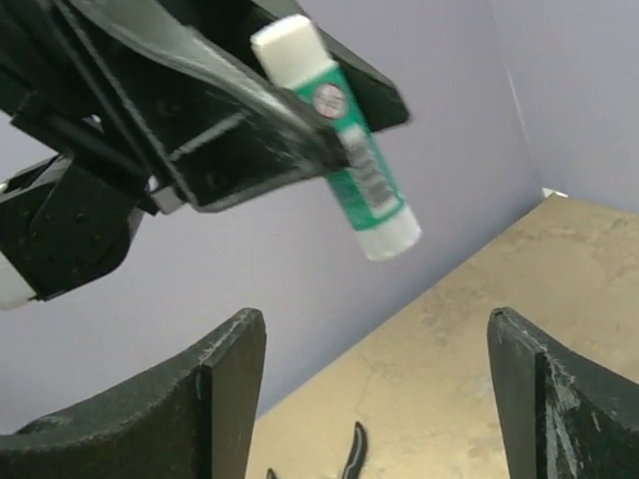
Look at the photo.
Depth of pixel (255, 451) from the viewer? About 29.0 inches
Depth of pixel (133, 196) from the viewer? About 11.5 inches
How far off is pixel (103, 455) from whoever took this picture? About 2.6 inches
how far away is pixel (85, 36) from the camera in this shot About 7.6 inches
